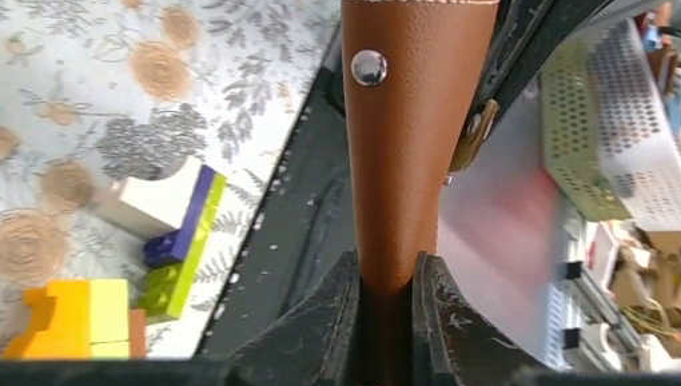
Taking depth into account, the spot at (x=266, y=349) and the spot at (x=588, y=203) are 36.3 inches apart.
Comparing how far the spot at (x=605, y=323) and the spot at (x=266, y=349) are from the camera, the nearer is the spot at (x=266, y=349).
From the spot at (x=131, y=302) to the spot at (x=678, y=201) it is 29.7 inches.
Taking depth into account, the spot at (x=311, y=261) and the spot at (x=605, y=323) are 23.8 inches apart.
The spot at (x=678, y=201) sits 30.9 inches from the camera.
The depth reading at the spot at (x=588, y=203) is 35.7 inches.
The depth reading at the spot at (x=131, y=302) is 13.6 inches.
